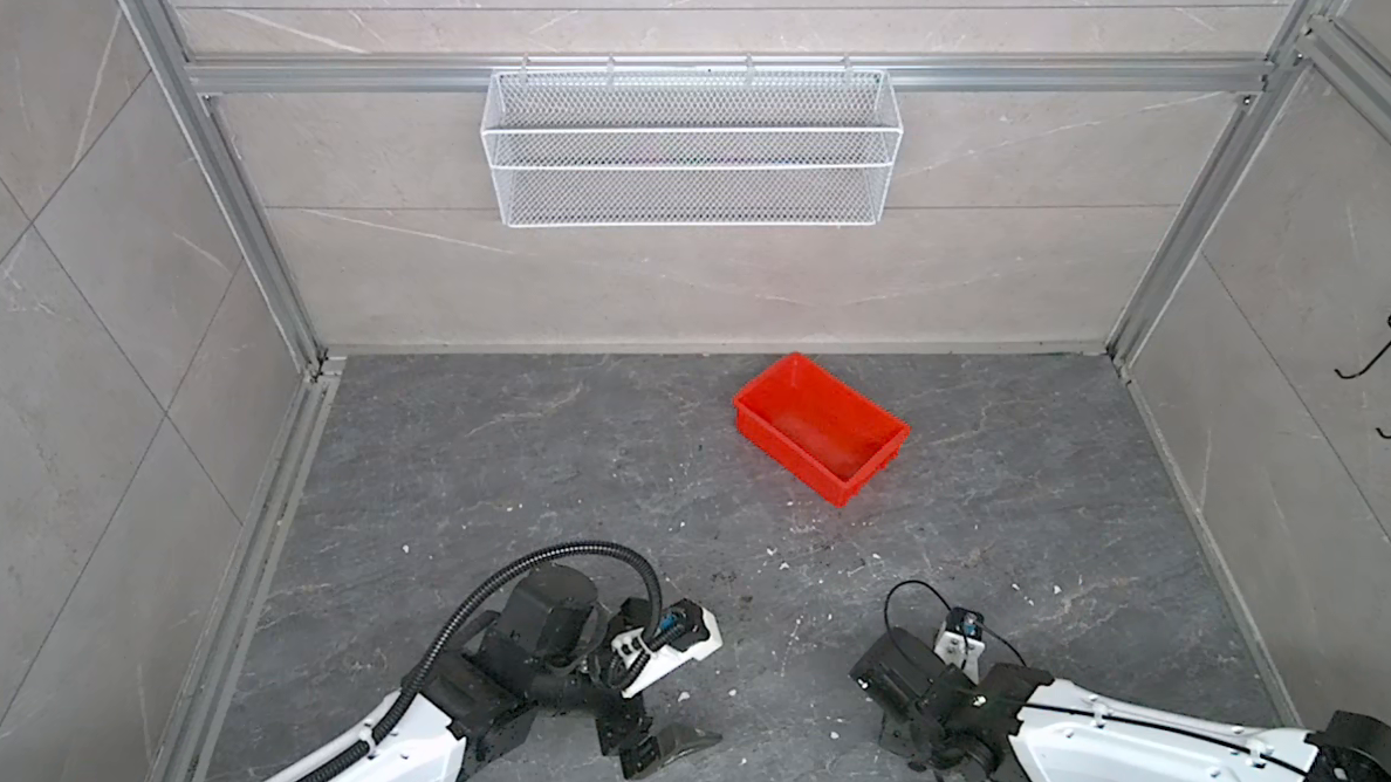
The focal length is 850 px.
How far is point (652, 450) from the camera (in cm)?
112.4
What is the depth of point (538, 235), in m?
1.133
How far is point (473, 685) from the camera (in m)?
0.610
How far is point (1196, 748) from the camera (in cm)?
51.0
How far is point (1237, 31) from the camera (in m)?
0.924
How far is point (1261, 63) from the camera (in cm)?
93.9
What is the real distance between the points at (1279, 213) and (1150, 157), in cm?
15.5
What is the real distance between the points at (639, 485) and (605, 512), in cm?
5.9
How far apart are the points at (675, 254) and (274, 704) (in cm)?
72.1
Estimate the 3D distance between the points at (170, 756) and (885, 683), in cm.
76.1
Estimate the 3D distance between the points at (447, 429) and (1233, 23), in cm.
103.4
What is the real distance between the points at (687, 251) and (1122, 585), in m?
0.677
